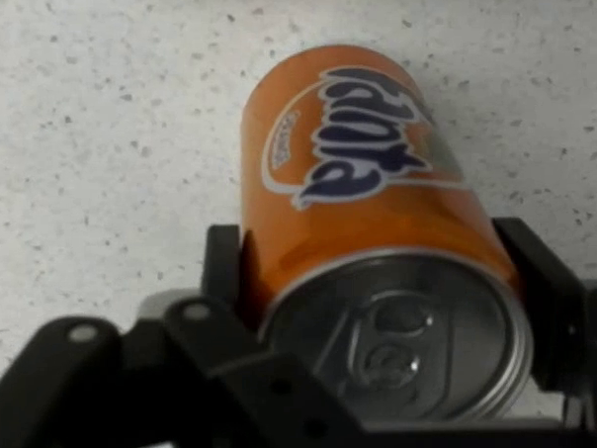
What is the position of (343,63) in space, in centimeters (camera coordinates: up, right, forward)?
(4.3, 1.2, 19.5)

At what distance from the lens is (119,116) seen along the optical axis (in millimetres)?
225

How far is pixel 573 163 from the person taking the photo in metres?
0.239

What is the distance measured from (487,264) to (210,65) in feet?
0.373

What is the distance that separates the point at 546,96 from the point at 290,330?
0.423ft

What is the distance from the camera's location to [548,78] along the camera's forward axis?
0.730 ft

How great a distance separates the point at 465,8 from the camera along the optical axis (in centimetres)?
21.0

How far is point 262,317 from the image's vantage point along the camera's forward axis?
138 millimetres

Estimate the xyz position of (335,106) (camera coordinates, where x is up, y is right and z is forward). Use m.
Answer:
(0.028, 0.009, 0.174)

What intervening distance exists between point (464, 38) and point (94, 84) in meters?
0.113

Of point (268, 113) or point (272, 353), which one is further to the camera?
point (268, 113)

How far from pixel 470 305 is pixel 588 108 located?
0.374 ft

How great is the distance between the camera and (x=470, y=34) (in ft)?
0.702

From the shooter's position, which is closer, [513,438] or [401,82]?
[513,438]

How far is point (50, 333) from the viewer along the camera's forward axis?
0.374ft

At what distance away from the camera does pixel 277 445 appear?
0.274ft

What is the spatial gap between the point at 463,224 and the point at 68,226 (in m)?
0.154

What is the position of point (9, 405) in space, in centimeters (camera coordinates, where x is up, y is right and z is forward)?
(-2.5, -3.9, 9.6)

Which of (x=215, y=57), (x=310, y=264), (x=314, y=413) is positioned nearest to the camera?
(x=314, y=413)

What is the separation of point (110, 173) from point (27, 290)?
0.062 m

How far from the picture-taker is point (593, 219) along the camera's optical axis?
0.251 m

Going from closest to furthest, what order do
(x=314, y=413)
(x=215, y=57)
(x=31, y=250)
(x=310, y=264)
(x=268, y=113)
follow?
1. (x=314, y=413)
2. (x=310, y=264)
3. (x=268, y=113)
4. (x=215, y=57)
5. (x=31, y=250)

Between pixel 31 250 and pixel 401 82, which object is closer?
pixel 401 82
